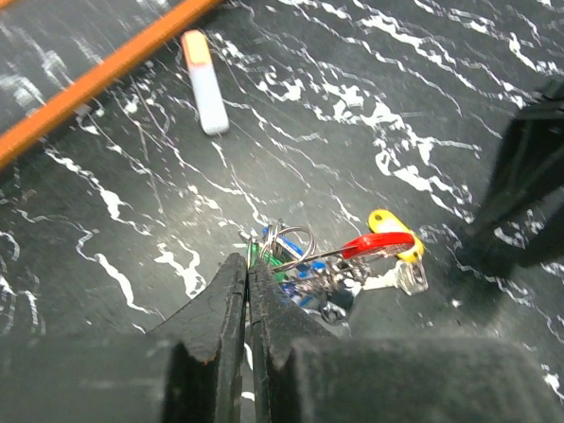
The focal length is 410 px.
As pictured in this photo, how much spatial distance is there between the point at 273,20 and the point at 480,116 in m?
0.223

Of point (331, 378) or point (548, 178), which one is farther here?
point (548, 178)

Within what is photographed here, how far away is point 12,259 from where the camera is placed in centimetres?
30.6

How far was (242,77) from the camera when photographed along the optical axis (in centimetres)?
39.1

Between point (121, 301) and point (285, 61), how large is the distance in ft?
0.880

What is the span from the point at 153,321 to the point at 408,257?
194 millimetres

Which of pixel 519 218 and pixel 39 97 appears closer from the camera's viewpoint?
pixel 519 218

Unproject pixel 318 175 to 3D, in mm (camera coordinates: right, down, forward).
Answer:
(30, -30, 346)

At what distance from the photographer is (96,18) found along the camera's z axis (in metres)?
0.421

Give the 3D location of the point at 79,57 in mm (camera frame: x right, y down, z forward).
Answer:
(-205, -156, 398)

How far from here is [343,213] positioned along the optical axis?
33.1 cm

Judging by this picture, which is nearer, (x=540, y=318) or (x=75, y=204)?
(x=540, y=318)

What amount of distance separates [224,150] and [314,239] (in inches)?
4.38

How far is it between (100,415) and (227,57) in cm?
41.1

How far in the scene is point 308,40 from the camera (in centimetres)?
41.4

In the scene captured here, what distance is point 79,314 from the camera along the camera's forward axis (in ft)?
0.950

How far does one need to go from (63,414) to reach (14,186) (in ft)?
1.226

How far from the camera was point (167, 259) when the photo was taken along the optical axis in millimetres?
310

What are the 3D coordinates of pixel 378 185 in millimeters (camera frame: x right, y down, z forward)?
(78, -21, 343)

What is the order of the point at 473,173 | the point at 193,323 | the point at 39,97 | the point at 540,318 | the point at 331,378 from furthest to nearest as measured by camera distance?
the point at 39,97 > the point at 473,173 > the point at 540,318 > the point at 193,323 > the point at 331,378

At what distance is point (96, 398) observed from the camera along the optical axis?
0.029 meters

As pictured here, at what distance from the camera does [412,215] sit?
1.089 ft

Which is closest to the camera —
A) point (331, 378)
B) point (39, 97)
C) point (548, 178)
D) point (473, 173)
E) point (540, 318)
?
point (331, 378)
